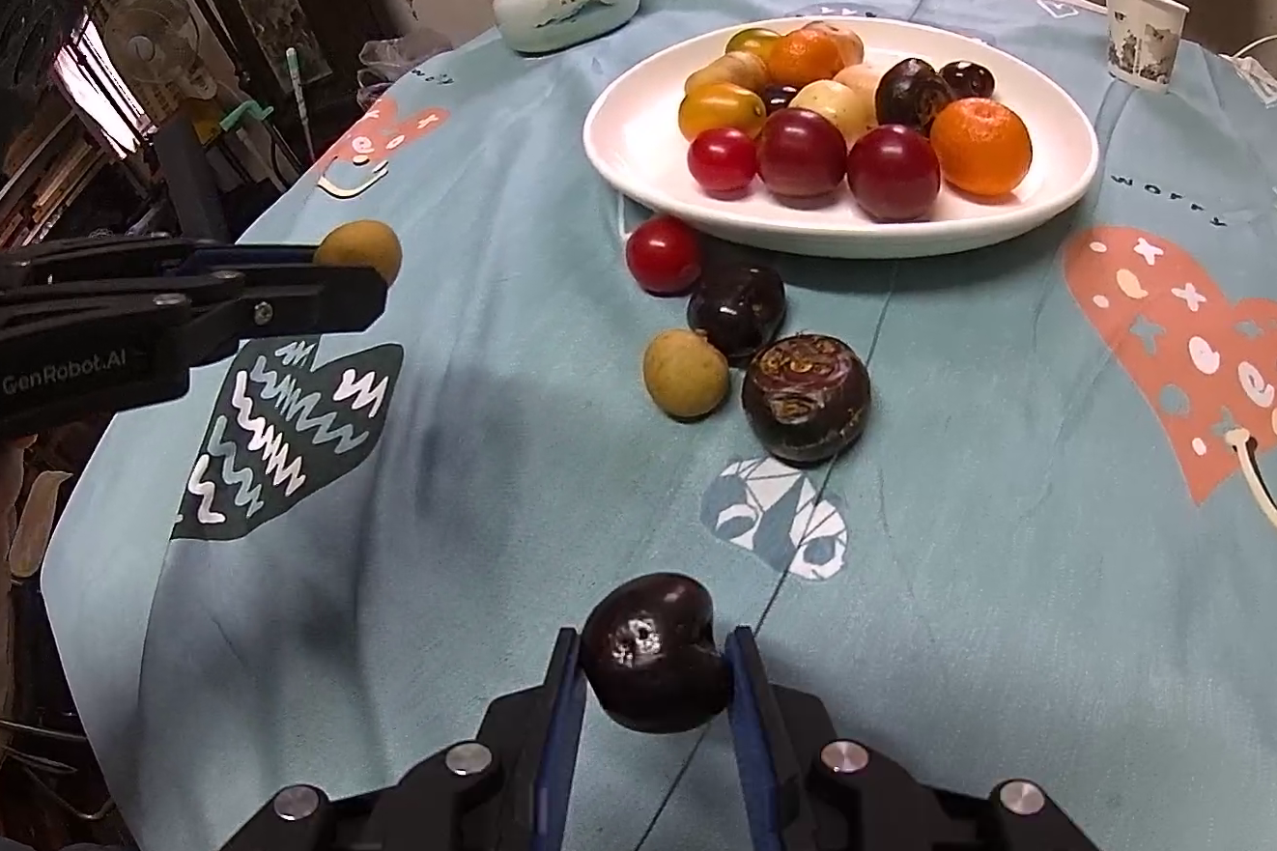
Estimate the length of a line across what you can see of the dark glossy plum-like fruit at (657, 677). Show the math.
Physical size ≈ 3.1 cm
Endpoints: (633, 579), (672, 733)
Size in pixels = √((672 − 633)² + (733 − 579)²) = 159 px
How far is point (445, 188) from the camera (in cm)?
31.9
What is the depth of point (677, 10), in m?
0.412
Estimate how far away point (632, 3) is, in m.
0.402
